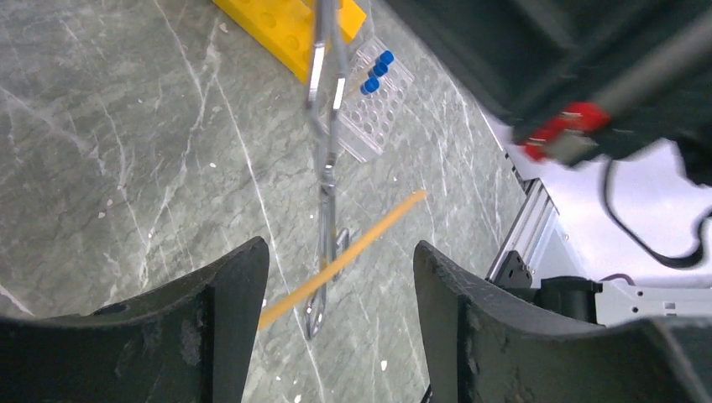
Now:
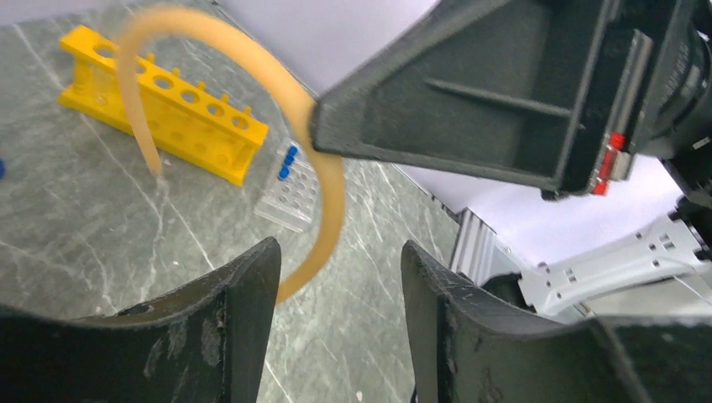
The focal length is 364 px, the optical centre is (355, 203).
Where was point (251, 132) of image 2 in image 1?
[343, 15]
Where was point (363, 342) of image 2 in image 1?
[400, 307]
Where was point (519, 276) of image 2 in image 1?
[599, 288]
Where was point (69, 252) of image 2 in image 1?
[81, 118]
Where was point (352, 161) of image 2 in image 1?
[436, 89]
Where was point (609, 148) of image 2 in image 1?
moved
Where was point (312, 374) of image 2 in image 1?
[341, 332]
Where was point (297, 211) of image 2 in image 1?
[367, 135]
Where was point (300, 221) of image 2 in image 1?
[366, 148]
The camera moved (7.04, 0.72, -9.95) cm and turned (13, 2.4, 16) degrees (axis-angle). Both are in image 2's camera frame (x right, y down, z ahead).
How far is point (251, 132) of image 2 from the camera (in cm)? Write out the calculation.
Match in image 1: (343, 15)
Lens distortion: small
Corrected for the turn = (343, 15) rotated by (-13, -2.4, -16) degrees = (293, 120)
Shift in x = 293 − 251 = 42 px
Pixels from centre = 293 − 355 = -62 px
Depth = (focal length × move right − pixels from centre × move ahead) / shift = (364 × 7.04 − (-62) × (-9.95)) / 42 = (2562.56 − 616.9) / 42 = 1945.66 / 42 = 46.3 cm
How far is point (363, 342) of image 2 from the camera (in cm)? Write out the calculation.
Match in image 1: (400, 307)
Lens distortion: small
Corrected for the turn = (400, 307) rotated by (-13, -2.4, -16) degrees = (430, 386)
Shift in x = 430 − 363 = 67 px
Pixels from centre = 430 − 355 = 75 px
Depth = (focal length × move right − pixels from centre × move ahead) / shift = (364 × 7.04 − 75 × (-9.95)) / 67 = (2562.56 − (-746.25)) / 67 = 3308.81 / 67 = 49.4 cm
